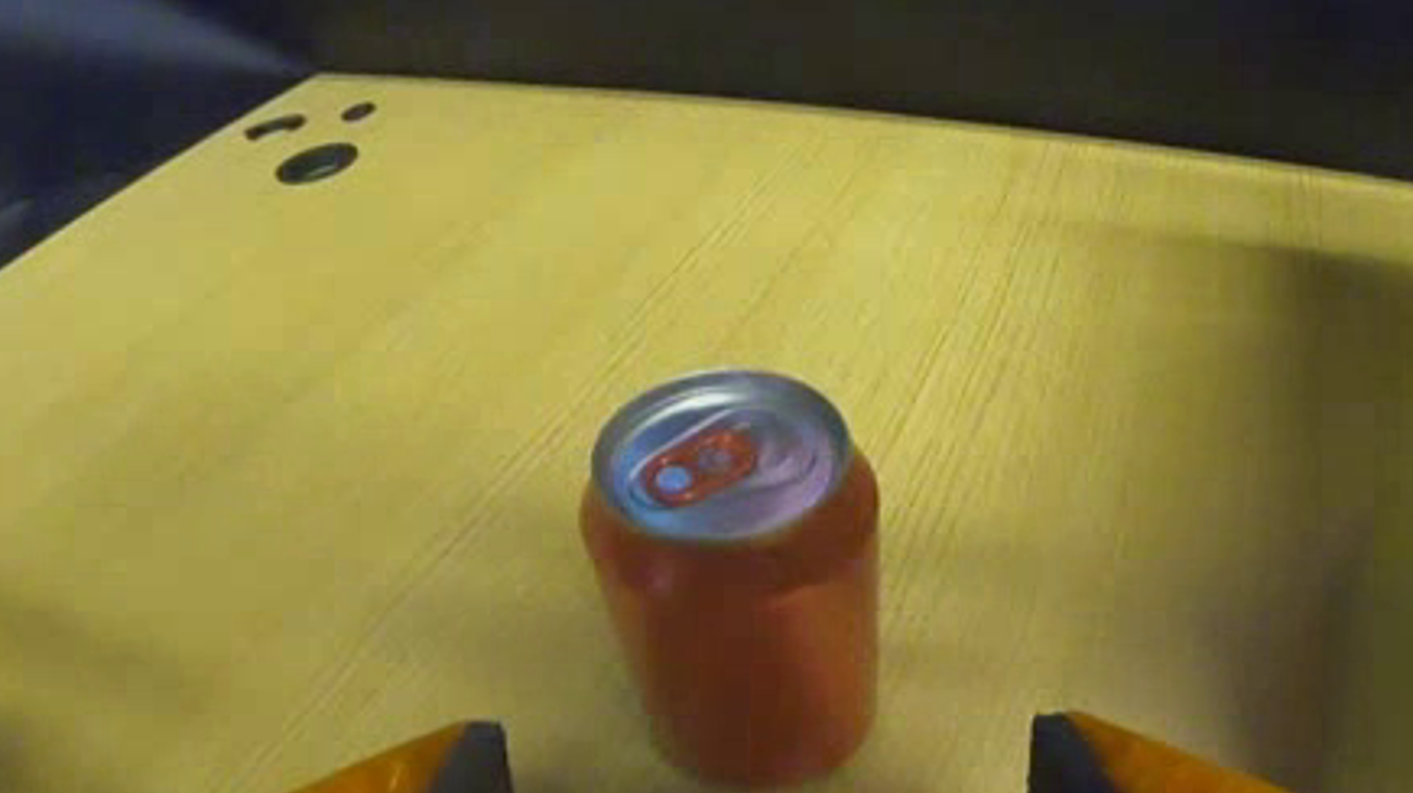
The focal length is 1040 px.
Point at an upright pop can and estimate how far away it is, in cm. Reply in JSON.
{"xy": [732, 583], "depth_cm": 19.4}
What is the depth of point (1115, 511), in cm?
31.5
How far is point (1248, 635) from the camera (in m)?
0.27
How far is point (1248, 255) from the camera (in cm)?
43.2
